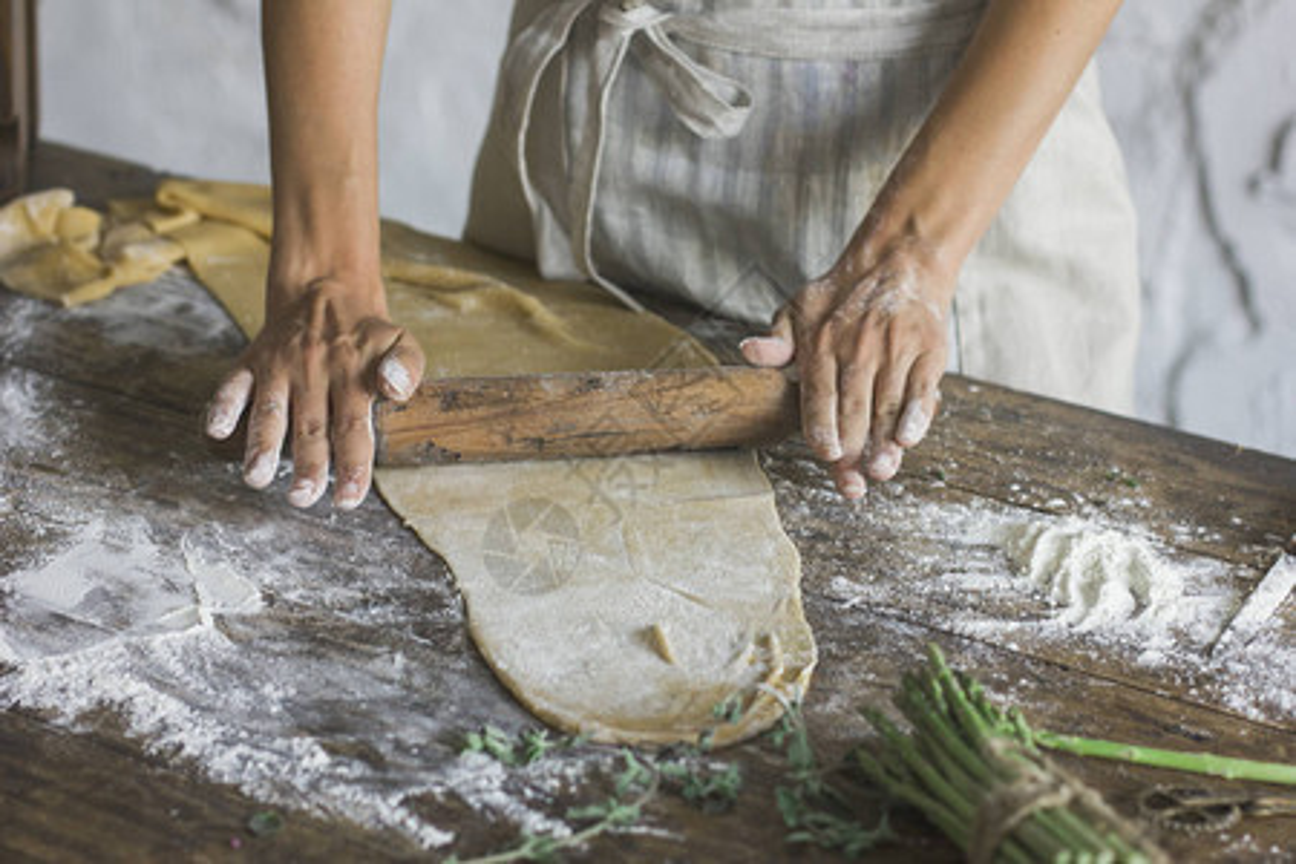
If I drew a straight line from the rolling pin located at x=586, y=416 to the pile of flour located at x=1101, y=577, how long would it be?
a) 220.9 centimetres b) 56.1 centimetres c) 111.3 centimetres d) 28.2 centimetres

d

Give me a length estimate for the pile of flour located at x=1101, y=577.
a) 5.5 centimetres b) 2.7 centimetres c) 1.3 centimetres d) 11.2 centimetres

d

